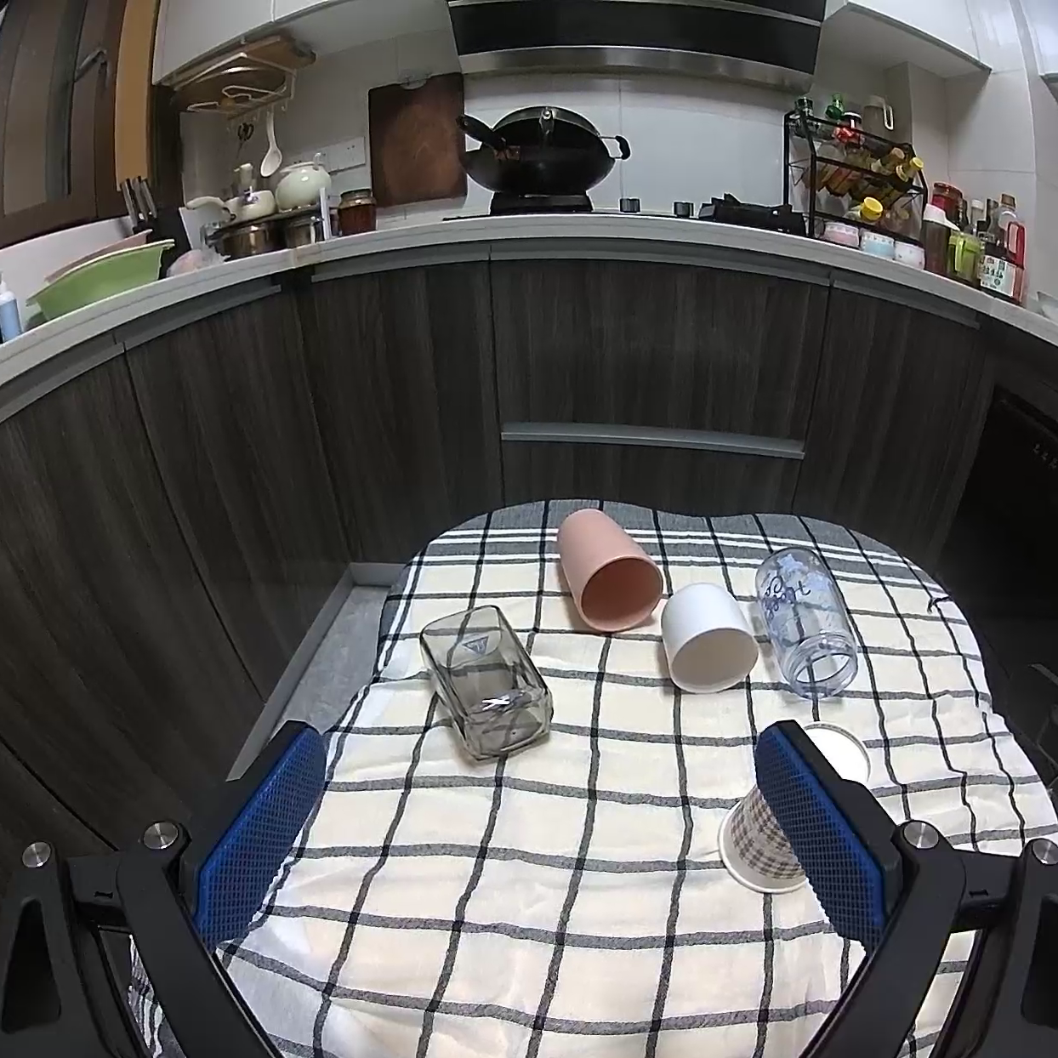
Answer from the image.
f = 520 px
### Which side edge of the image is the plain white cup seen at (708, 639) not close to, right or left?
Left.

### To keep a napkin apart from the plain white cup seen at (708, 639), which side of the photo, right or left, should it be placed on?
Left.

